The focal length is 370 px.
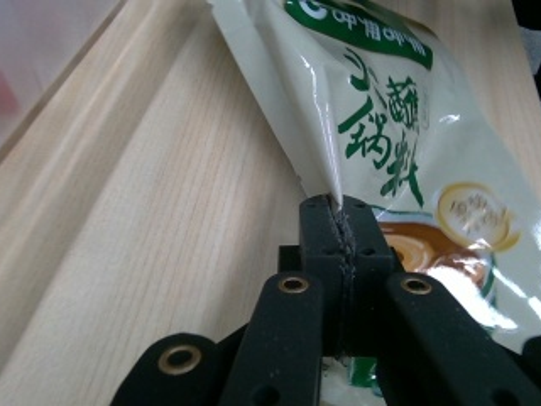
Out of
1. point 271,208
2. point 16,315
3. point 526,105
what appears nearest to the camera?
point 16,315

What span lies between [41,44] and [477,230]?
0.505ft

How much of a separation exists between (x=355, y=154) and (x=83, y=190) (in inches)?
3.29

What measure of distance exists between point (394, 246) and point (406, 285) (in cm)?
3.4

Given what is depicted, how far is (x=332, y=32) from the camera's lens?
0.392 ft

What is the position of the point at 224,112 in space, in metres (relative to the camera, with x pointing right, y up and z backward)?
(-0.017, 0.034, -0.139)

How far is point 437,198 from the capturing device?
0.419 ft

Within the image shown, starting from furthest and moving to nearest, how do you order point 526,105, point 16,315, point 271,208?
point 526,105 → point 271,208 → point 16,315

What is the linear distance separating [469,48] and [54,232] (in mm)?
204

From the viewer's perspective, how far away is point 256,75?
0.112 meters

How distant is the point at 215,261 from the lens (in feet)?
0.366

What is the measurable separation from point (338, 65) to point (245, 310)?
3.00 inches

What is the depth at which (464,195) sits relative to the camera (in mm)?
133

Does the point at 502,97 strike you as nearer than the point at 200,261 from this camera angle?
No

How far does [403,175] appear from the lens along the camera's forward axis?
0.118 meters

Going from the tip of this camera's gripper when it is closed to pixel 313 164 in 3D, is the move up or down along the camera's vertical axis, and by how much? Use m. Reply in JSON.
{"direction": "up", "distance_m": 0.018}

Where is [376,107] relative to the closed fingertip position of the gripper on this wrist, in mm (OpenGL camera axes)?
(15, 38, -1)

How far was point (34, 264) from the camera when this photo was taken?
0.104m

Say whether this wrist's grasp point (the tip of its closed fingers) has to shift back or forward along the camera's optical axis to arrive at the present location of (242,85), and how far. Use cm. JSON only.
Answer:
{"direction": "forward", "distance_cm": 3.5}

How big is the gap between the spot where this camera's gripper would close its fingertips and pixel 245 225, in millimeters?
27

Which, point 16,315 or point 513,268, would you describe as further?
point 513,268

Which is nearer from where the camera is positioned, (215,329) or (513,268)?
(215,329)

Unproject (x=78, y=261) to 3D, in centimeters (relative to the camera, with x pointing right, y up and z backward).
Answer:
(-5.3, -1.6, -10.6)

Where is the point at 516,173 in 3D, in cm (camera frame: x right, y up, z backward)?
(10.4, 1.3, -14.7)

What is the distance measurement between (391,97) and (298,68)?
40 millimetres

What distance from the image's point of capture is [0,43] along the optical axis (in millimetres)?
98

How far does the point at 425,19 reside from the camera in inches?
7.46
